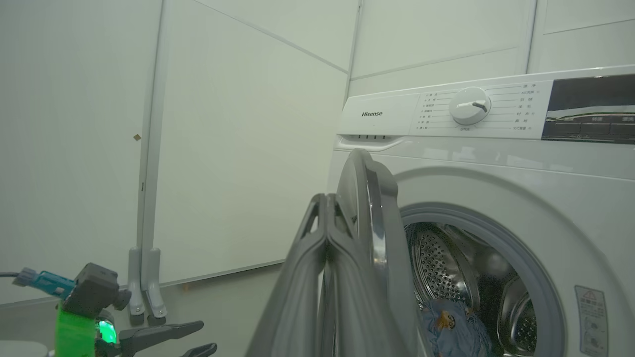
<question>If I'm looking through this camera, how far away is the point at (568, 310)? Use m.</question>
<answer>0.266 metres or so.</answer>
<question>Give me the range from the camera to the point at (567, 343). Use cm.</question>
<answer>Looks like 26.0 centimetres.</answer>
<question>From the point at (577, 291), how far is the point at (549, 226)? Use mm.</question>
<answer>Around 82 millimetres, point to point.</answer>
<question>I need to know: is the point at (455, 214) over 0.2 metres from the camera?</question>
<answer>Yes</answer>
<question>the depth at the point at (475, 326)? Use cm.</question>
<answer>It's about 49.1 centimetres away.</answer>
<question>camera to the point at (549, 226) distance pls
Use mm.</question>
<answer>Roughly 290 millimetres.</answer>
